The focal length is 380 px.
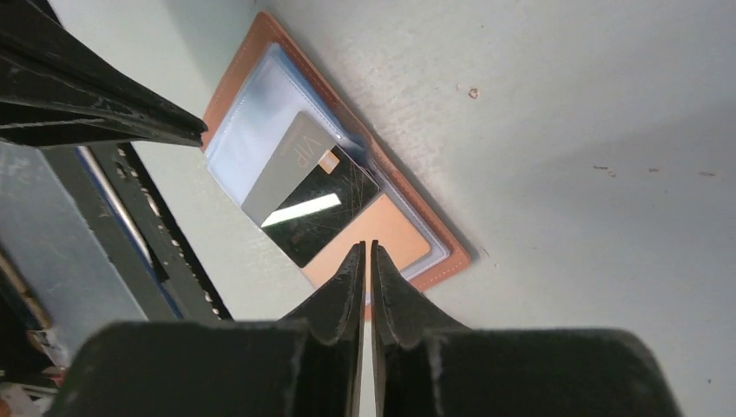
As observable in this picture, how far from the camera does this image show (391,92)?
0.553 ft

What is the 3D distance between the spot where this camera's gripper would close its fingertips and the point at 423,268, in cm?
5.1

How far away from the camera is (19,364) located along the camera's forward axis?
762 millimetres

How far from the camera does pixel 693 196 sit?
132mm

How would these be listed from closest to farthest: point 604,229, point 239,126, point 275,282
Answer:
1. point 604,229
2. point 239,126
3. point 275,282

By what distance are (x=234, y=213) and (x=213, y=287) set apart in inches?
3.50

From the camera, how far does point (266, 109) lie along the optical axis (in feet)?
0.627

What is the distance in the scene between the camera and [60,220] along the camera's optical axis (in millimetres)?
384

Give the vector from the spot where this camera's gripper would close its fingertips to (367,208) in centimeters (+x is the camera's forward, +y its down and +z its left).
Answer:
(3.9, -1.7, 0.0)

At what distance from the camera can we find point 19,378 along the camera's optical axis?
29.10 inches

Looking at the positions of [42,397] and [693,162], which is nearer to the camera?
[693,162]

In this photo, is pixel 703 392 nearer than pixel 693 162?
No

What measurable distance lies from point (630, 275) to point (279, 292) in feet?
0.687

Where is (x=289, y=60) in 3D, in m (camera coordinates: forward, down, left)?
(0.178, -0.071, 0.039)

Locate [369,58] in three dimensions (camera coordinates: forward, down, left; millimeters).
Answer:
(167, -67, 1)

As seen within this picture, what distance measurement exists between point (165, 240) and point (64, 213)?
0.503 feet

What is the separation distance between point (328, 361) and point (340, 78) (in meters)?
0.156

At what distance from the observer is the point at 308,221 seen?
208 mm

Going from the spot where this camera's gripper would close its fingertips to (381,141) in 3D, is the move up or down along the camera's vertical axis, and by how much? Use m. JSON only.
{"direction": "up", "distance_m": 0.049}

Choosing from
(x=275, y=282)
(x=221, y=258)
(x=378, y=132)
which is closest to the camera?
(x=378, y=132)

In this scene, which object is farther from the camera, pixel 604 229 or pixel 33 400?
pixel 33 400

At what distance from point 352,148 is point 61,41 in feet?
0.385

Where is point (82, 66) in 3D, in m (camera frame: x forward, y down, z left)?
(0.139, -0.053, 0.109)

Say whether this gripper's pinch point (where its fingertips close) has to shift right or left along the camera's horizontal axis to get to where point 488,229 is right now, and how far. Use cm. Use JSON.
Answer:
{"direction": "right", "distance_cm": 5.6}

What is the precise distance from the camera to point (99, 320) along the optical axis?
0.452 m

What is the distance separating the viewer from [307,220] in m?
0.208

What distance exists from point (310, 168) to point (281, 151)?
0.019 metres
